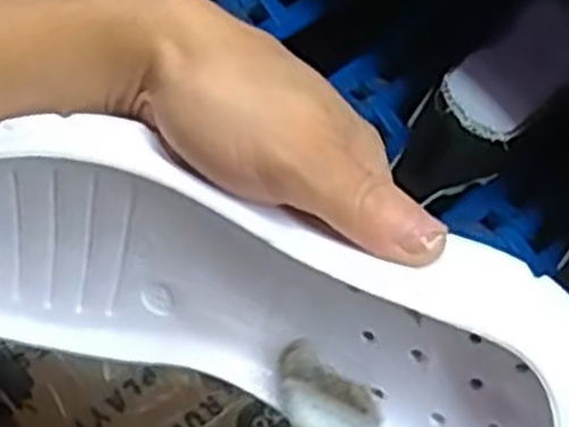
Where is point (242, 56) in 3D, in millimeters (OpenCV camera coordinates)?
(-15, -56, 322)

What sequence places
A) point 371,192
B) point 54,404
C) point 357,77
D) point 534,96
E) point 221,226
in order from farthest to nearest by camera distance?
point 357,77 > point 534,96 > point 54,404 > point 221,226 > point 371,192

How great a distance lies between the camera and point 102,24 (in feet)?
1.064

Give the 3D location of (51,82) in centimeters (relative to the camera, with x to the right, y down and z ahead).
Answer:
(-8.6, -4.8, 33.3)

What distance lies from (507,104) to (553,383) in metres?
0.361

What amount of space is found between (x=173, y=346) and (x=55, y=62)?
0.119m

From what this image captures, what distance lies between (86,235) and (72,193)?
0.064 feet

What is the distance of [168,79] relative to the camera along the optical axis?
31.7 cm

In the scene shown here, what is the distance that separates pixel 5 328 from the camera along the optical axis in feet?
1.200

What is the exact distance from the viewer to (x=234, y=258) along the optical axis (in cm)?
34.6

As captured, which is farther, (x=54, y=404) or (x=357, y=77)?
(x=357, y=77)

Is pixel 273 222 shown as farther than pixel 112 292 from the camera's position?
No

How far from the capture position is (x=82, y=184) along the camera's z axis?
1.138 feet

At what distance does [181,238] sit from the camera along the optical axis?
350 millimetres

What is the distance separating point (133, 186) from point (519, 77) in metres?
0.385

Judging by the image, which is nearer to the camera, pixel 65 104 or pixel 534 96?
pixel 65 104

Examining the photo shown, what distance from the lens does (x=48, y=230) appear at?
1.177 ft

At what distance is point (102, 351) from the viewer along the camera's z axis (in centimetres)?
36.5

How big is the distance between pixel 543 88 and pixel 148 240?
39.0cm

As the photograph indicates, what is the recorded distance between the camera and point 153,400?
554 mm

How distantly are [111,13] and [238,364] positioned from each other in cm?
14.0

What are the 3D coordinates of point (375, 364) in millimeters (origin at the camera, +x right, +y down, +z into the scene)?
(34, 57, 341)

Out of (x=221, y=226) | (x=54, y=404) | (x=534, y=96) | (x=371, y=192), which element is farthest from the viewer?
(x=534, y=96)
